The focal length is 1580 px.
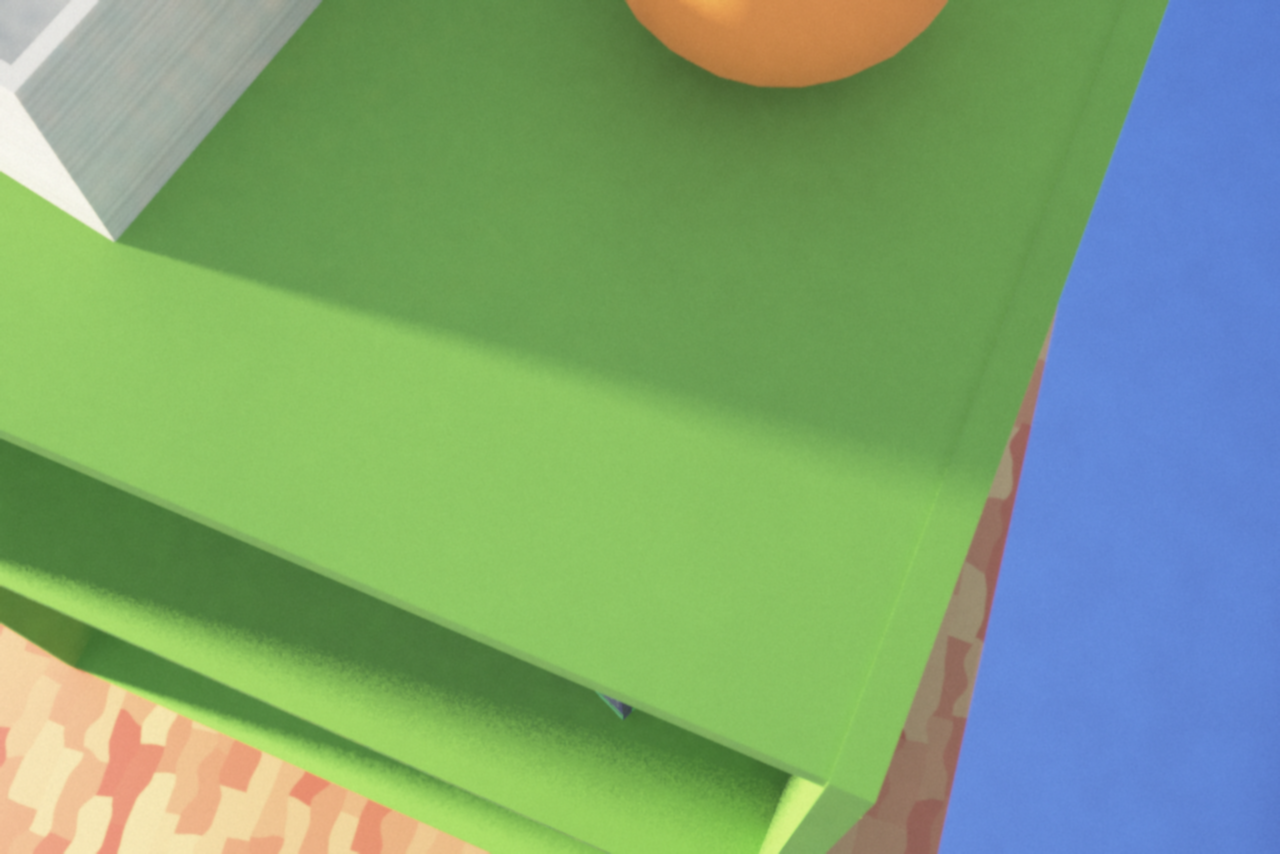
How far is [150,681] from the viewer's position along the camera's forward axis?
0.759m

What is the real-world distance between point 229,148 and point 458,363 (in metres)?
0.056

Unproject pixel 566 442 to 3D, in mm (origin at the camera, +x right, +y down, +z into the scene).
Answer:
(-12, 2, 247)

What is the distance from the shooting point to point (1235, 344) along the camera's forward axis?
162.4 centimetres

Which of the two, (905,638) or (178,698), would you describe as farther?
(178,698)

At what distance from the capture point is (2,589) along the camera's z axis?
66.7 cm

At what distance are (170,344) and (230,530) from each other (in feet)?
0.107

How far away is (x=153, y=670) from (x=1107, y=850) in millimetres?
990

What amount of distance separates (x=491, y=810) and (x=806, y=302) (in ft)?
1.737

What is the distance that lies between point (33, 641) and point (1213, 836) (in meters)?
1.123

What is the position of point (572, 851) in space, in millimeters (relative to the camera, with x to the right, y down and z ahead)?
(-31, 196, 729)

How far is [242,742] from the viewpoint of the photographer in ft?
2.472

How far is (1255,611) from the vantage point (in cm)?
152.4

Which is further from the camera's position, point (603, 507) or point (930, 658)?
point (930, 658)

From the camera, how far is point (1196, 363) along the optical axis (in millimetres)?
1617

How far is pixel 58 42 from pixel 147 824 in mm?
593

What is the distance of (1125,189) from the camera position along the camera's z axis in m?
1.689

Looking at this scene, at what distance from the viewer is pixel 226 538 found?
0.513 metres

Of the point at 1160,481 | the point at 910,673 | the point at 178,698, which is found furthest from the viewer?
the point at 1160,481

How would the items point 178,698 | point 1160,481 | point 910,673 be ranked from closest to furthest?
point 910,673 < point 178,698 < point 1160,481

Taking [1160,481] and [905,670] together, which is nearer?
[905,670]

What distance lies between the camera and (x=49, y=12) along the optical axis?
0.273 metres

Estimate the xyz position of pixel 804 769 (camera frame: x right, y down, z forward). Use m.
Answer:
(0.024, 0.050, 0.229)
